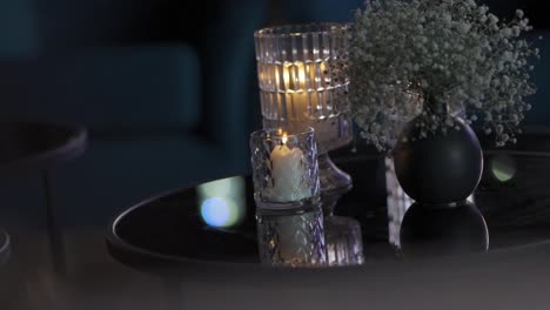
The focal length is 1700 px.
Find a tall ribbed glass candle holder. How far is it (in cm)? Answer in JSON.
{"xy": [307, 88], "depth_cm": 217.2}
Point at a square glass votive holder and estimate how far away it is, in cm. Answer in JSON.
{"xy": [284, 169], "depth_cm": 194.3}
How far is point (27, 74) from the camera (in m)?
3.113
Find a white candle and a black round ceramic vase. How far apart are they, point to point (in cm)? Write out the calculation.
White candle: pixel (287, 175), depth ≈ 194.3 cm
Black round ceramic vase: pixel (438, 162), depth ≈ 190.2 cm
Difference across the image ≈ 17.0 cm
Depth difference = 194.3 - 190.2 = 4.1 cm
Distance = √(difference across the image² + depth difference²) = √(17.0² + 4.1²) = 17.5 cm
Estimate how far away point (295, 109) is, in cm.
219.4
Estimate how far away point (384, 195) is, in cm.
201.8
